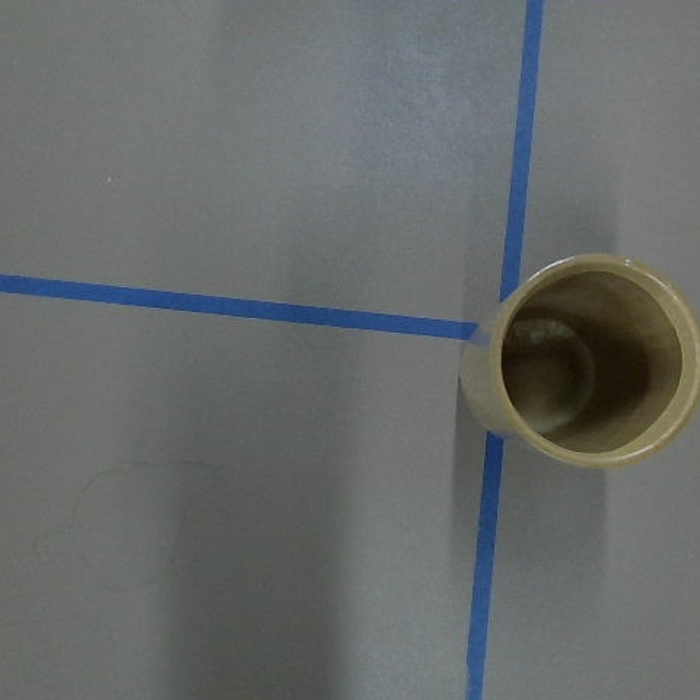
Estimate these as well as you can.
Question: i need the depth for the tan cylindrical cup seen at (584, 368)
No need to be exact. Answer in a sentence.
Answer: From the viewpoint of this photo, the tan cylindrical cup seen at (584, 368) is 38 centimetres away.

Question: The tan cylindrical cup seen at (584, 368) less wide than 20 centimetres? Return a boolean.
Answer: True

